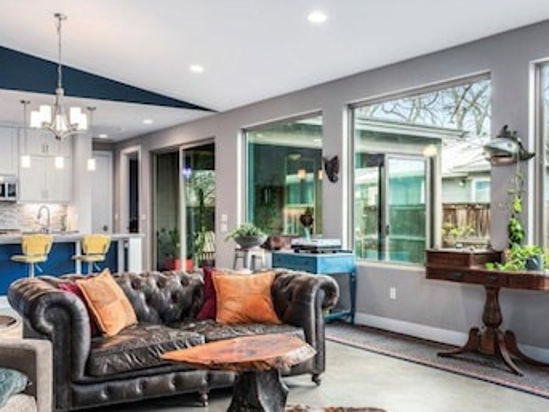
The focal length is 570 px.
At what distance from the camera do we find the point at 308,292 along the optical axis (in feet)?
13.0

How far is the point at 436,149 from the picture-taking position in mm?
5715

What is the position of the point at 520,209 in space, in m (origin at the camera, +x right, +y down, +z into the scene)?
(1.96, 0.03, 4.77)

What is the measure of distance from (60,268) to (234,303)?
4085 mm

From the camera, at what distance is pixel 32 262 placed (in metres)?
6.38

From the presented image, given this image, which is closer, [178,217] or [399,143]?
[399,143]

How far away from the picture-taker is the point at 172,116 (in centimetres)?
834

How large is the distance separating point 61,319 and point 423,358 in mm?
2954

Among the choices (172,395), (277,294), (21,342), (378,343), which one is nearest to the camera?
(21,342)

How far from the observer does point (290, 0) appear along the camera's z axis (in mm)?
4673

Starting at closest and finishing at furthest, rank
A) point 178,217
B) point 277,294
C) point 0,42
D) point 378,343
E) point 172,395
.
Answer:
point 172,395, point 277,294, point 378,343, point 0,42, point 178,217

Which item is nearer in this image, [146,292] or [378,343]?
[146,292]

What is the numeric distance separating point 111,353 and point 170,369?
0.40 metres

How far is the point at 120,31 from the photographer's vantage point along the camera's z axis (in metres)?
5.64

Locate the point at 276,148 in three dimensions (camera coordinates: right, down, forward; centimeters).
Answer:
(1, -75, 753)

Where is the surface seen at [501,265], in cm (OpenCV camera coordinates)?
(179, 47, 470)

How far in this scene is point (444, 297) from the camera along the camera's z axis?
5.35 meters

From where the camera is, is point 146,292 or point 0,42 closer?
point 146,292

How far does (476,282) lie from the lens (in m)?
4.58

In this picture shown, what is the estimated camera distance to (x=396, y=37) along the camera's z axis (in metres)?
5.15

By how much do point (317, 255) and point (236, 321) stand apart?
199 cm

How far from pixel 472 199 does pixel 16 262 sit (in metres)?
5.16

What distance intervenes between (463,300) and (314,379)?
1.87 metres
